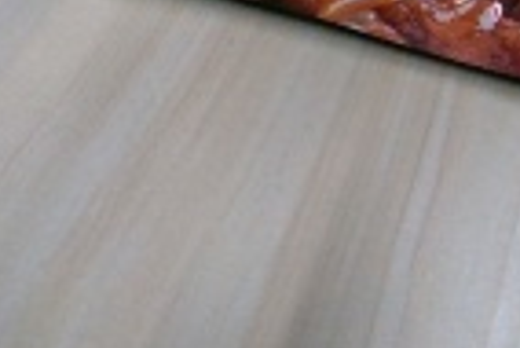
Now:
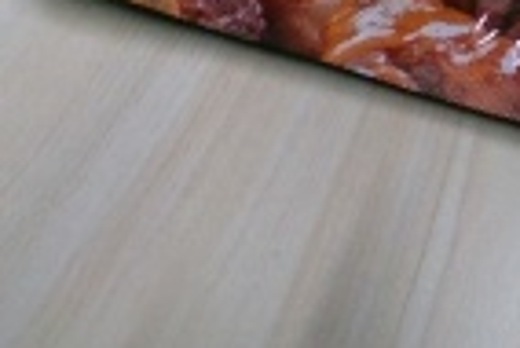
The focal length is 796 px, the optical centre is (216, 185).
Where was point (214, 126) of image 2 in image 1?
[220, 76]
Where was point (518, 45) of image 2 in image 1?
[494, 5]
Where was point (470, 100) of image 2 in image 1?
[452, 53]
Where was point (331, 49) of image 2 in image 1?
[326, 7]
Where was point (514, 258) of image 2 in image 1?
[492, 192]
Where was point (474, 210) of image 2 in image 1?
[456, 150]
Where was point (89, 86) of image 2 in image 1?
[107, 41]
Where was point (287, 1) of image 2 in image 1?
out of view
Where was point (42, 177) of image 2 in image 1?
[66, 121]
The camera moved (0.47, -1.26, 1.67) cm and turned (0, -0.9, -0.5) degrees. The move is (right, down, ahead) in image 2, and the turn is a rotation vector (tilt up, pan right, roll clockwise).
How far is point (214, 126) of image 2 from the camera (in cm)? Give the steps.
Match in image 1: (220, 76)
Lens distortion: small
With the camera's turn undone = (220, 76) rotated by (0, 0.9, 0.5) degrees = (233, 76)
Disparity in y = 76 − 126 = -50 px
Pixels from centre = 76 − 185 = -109 px
Depth = (focal length × move down − pixels from centre × move ahead) ÷ disparity = (796 × (-1.26) − (-109) × 1.67) ÷ (-50) = (-1002.96 − (-182.03)) ÷ (-50) = -820.93 ÷ (-50) = 16.4 cm
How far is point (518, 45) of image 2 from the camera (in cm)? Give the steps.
Match in image 1: (494, 5)
Lens distortion: small
With the camera's turn undone = (494, 5) rotated by (0, 0.9, 0.5) degrees = (510, 6)
Disparity in y = 6 − 45 = -39 px
Pixels from centre = 6 − 185 = -179 px
Depth = (focal length × move down − pixels from centre × move ahead) ÷ disparity = (796 × (-1.26) − (-179) × 1.67) ÷ (-39) = (-1002.96 − (-298.93)) ÷ (-39) = -704.03 ÷ (-39) = 18.1 cm
